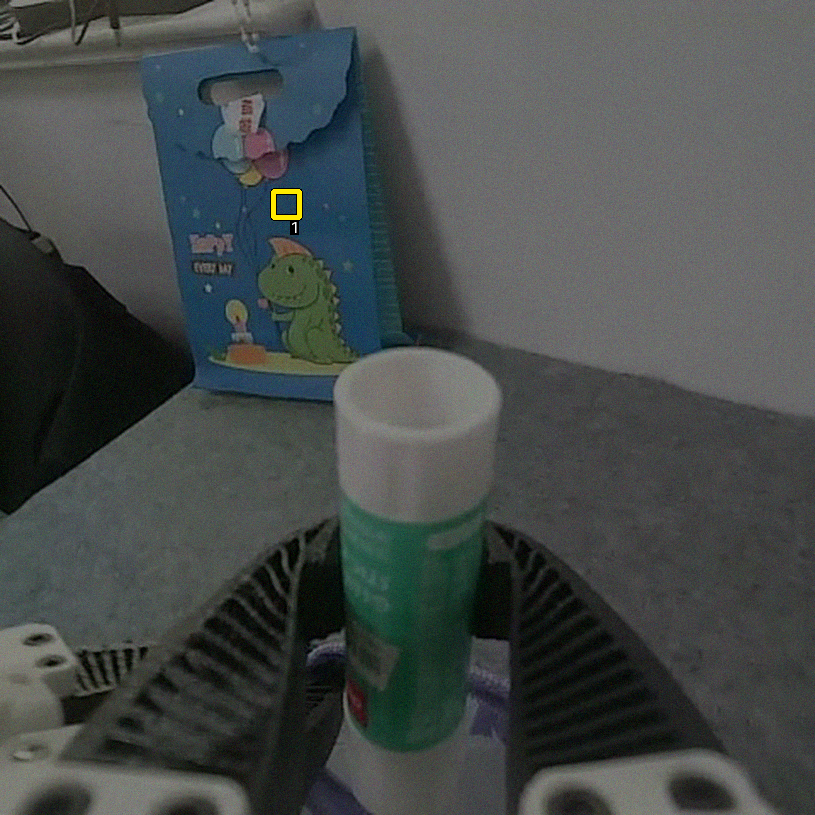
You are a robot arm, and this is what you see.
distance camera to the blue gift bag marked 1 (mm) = 573
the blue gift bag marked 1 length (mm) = 268
